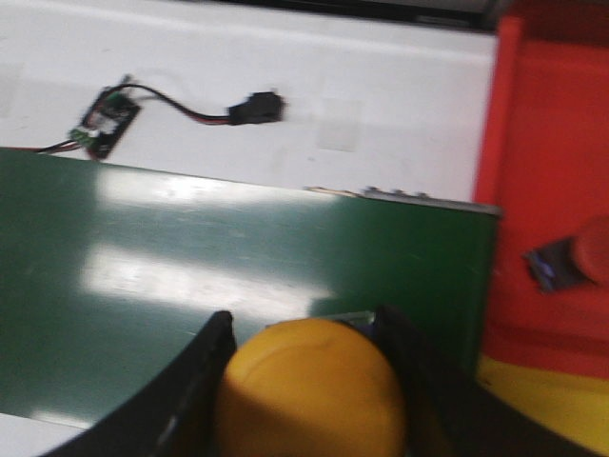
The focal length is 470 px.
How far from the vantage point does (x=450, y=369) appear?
0.08 meters

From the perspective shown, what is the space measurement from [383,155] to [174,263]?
0.545ft

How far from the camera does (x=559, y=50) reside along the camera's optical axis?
1.119 feet

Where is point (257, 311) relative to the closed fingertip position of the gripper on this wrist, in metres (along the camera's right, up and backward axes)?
(-0.027, -0.020, -0.140)

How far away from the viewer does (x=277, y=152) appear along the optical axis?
34.5 cm

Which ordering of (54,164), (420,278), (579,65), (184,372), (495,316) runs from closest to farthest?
(184,372)
(420,278)
(54,164)
(495,316)
(579,65)

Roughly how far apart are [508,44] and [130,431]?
0.33 meters

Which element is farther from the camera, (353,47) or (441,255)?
(353,47)

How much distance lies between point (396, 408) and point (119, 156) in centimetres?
32.0

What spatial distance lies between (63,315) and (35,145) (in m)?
0.16

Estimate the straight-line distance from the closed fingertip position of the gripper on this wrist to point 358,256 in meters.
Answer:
0.14

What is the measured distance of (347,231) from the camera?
26.0 centimetres

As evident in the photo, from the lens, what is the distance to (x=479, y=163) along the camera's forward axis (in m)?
0.30

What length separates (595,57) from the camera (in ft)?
1.11

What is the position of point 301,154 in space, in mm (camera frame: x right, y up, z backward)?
(0, 46, -343)

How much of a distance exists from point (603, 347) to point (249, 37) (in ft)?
1.06

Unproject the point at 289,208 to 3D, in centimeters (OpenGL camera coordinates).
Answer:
(-0.7, 0.5, -26.5)

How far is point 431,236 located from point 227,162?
16.3 cm

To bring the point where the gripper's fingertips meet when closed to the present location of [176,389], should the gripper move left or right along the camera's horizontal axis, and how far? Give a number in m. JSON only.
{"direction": "left", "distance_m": 0.024}

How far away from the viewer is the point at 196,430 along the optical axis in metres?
0.07

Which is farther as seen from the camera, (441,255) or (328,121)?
(328,121)

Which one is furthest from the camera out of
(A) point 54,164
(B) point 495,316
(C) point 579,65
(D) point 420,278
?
(C) point 579,65

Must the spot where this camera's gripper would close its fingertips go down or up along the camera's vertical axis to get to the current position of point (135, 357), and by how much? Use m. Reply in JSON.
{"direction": "down", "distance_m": 0.044}

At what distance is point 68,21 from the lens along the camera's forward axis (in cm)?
38.1

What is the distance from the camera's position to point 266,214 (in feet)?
0.87

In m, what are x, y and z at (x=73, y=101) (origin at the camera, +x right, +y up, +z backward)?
(-0.176, 0.090, -0.365)

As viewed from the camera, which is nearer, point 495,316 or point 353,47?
point 495,316
